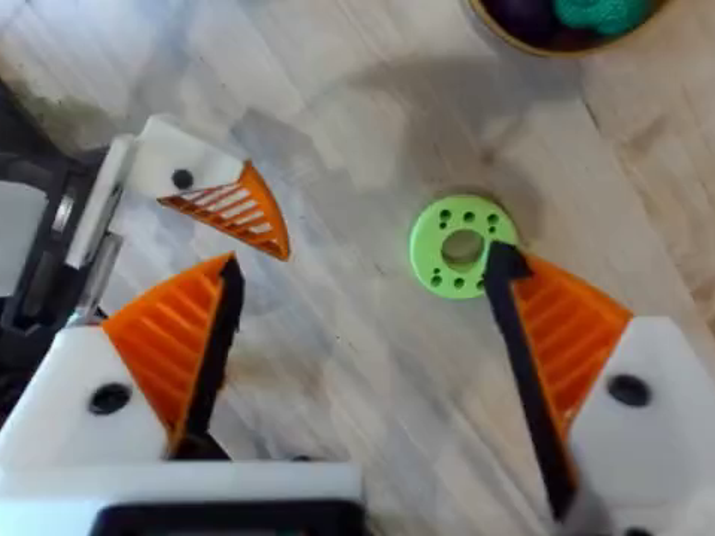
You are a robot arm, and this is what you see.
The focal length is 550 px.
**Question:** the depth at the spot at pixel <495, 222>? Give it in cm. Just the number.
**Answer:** 44.4

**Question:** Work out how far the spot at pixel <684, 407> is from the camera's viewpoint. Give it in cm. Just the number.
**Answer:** 11.7

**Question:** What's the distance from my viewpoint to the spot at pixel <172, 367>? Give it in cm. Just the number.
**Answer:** 13.5

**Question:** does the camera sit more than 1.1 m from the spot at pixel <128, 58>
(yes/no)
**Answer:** no

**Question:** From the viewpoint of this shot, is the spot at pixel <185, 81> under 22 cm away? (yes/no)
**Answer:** no

